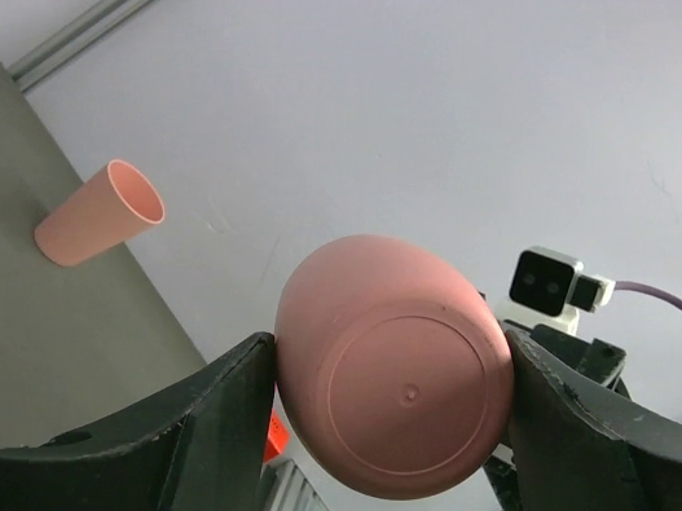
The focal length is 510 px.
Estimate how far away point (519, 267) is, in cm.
37.3
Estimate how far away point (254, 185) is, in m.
0.76
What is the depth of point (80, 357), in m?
0.56
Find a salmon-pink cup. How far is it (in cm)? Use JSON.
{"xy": [117, 206], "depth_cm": 56.0}
